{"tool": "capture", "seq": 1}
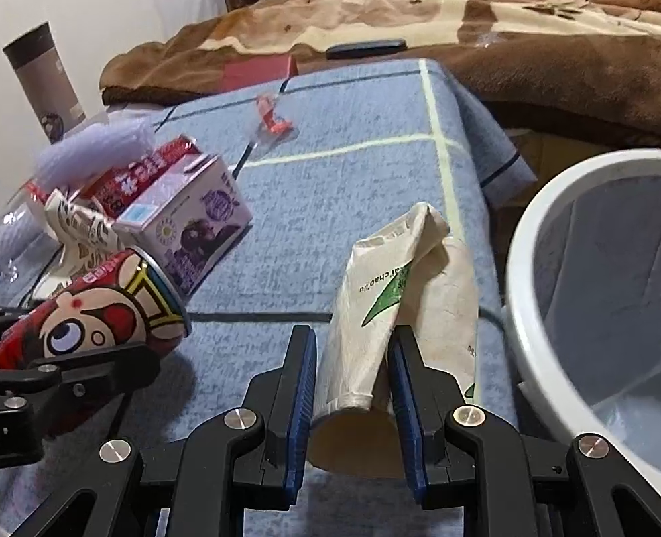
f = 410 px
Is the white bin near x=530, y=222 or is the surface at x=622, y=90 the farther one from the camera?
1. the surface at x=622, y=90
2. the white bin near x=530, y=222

1

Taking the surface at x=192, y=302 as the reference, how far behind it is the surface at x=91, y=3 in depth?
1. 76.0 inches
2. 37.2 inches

2

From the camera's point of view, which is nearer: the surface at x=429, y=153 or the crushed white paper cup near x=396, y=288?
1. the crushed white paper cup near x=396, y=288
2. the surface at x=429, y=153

1

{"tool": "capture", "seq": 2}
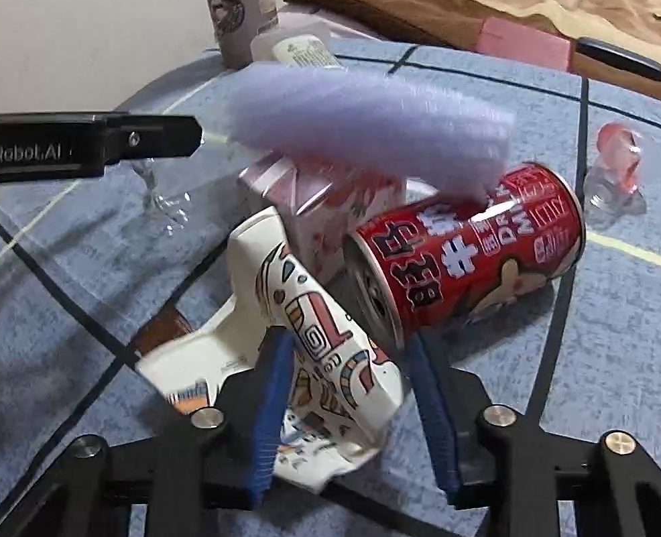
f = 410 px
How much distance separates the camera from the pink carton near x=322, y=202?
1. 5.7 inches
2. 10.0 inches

1

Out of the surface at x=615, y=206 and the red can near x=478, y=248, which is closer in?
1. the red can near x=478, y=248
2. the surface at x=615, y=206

1

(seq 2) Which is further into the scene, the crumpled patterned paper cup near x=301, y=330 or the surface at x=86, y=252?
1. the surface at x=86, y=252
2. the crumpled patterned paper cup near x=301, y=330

1

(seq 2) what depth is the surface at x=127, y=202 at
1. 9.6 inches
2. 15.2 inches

1

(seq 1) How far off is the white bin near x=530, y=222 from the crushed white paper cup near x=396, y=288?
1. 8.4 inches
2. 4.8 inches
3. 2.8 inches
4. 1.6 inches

2

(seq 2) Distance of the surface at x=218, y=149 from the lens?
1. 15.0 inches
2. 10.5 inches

2

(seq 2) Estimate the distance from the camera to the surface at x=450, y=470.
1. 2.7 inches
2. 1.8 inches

1

